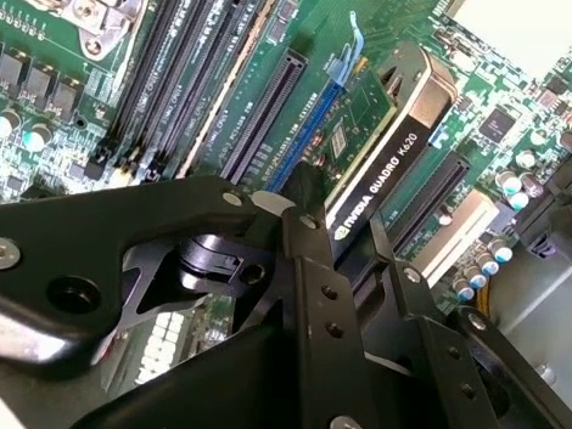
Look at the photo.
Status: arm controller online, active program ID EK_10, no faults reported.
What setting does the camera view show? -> It shows the inside of a computer, with a green circuit board full of slots and components.
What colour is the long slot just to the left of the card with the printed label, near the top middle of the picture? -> Blue
Tell me how far into the scene the gpu at (382, 158) sits, measured from the camera. Answer in a sentence. -> The gpu at (382, 158) sits about 5.1 inches away.
How far is the point at (469, 45) from where the picture was taken? Tell me briefly. -> Depth: 7.1 inches.
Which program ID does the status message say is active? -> The active program ID is EK_10.
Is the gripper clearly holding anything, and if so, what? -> Nothing that can be clearly seen
distance from the point at (23, 82) to the gpu at (382, 158)? Tell me briefly. -> ~5.7 inches
Compare the depth of the point at (35, 334) and the point at (23, 82). Which is farther? Tell me briefly. -> The point at (23, 82), I'd say.
